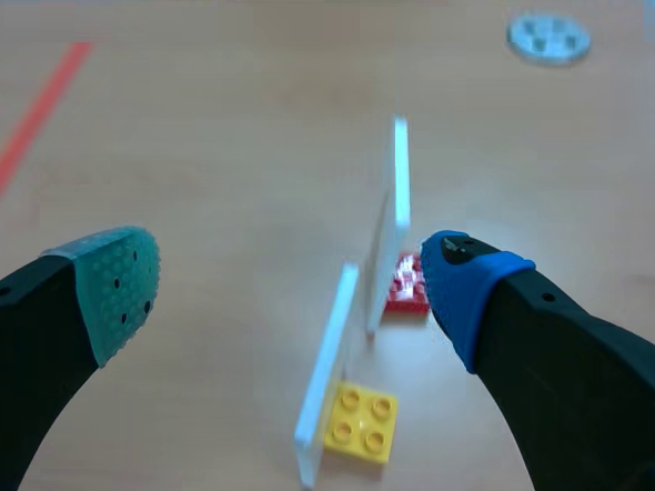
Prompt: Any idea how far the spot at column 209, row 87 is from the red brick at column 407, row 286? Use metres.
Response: Roughly 0.276 m

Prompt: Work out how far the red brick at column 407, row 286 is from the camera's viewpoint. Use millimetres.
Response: Roughly 276 mm

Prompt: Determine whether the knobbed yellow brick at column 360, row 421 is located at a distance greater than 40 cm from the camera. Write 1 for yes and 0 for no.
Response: 0

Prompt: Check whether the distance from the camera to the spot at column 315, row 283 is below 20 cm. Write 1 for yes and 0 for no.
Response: 0

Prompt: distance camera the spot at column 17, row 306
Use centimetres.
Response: Roughly 8.2 cm

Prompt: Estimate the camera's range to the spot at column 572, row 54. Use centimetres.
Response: Roughly 42.6 cm

